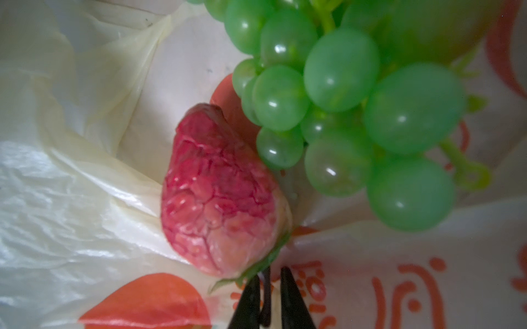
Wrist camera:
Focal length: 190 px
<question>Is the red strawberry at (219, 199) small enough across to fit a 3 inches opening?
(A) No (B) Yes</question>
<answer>(B)</answer>
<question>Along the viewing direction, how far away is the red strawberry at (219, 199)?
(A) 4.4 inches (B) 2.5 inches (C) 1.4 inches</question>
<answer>(B)</answer>
